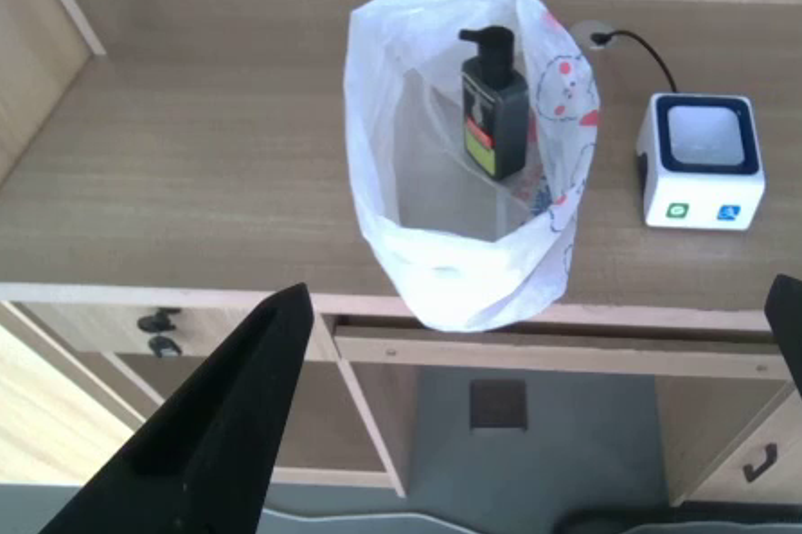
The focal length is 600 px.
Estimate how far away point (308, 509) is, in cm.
113.3
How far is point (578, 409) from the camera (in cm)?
124.5
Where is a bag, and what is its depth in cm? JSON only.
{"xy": [416, 177], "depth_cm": 58.3}
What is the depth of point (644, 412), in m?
1.24
